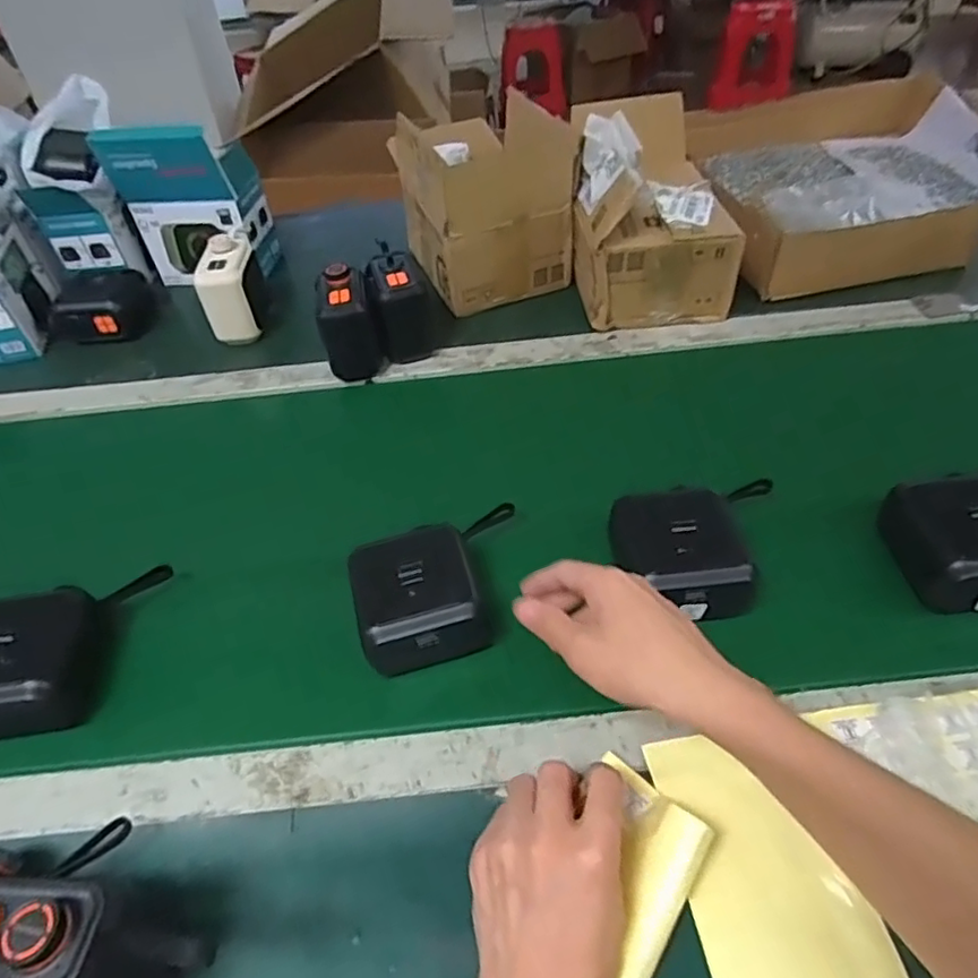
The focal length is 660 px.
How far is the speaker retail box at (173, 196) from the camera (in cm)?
83.9
